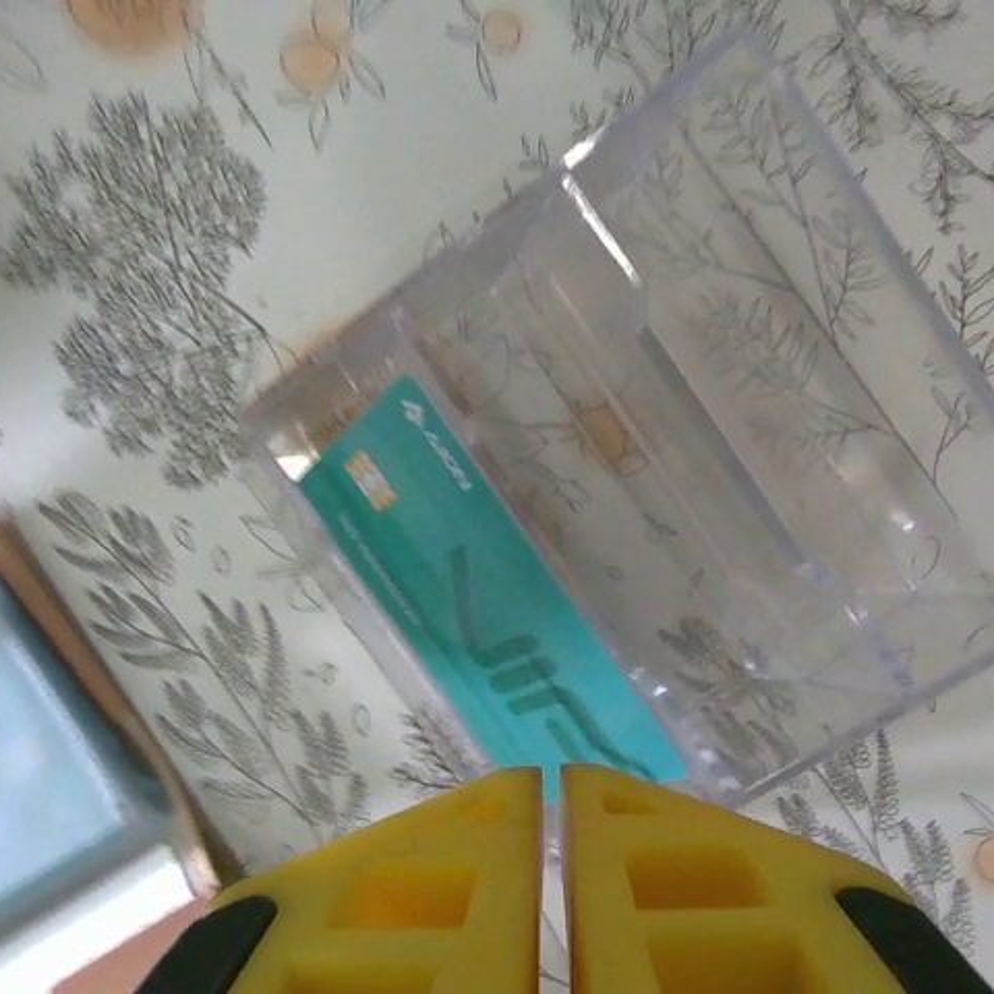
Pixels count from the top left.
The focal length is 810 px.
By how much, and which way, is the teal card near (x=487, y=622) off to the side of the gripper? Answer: 1.1 cm left.
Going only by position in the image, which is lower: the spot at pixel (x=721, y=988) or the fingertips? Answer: The spot at pixel (x=721, y=988).
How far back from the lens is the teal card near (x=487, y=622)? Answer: 15.1 cm.
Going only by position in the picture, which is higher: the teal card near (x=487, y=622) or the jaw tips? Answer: The teal card near (x=487, y=622).
